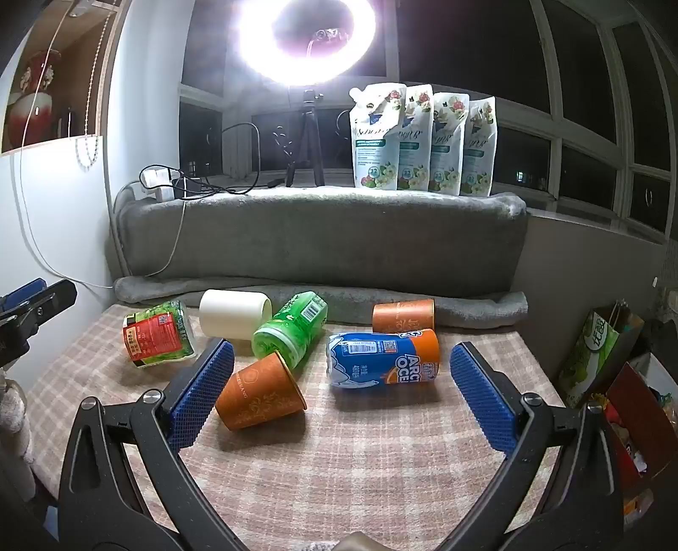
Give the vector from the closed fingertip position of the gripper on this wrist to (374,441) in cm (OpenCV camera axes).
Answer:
(3.3, 13.6, 8.8)

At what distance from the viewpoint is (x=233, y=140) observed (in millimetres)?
1030

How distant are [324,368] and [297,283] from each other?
0.161 meters

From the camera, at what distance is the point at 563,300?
1.315ft

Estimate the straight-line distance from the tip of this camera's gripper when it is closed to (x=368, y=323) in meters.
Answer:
0.282

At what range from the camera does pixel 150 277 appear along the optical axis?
18.60 inches

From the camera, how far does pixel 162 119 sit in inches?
21.54

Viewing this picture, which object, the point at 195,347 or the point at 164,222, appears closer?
the point at 195,347

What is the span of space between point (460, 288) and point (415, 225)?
14.1 cm

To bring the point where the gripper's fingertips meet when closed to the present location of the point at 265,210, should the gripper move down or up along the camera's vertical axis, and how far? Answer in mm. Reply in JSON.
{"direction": "up", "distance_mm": 130}

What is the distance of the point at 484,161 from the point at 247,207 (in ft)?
1.503

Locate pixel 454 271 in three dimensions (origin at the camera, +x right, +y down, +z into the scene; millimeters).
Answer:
(188, 6, 406)

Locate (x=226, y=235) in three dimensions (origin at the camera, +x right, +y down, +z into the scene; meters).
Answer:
(-0.201, -0.056, 0.427)

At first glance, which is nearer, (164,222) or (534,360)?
(534,360)

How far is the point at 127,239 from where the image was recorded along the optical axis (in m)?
0.441

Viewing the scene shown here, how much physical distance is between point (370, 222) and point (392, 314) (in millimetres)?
143

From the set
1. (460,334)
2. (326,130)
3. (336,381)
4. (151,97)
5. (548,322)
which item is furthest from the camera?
(326,130)

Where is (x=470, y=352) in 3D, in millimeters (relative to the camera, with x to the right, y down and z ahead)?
(53, 35, 94)

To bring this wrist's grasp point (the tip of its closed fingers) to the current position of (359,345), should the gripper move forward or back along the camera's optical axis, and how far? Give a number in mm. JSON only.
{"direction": "forward", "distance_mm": 139}

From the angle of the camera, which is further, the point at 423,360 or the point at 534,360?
the point at 534,360

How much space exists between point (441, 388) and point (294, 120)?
3.820ft

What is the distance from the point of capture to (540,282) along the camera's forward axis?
39.5 cm

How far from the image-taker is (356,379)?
0.258 meters

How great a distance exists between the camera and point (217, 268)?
0.455 metres

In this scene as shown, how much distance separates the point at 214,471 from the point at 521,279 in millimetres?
535

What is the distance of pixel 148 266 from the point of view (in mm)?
470

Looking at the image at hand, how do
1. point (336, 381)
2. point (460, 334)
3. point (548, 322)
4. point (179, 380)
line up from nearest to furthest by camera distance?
point (179, 380) → point (336, 381) → point (460, 334) → point (548, 322)
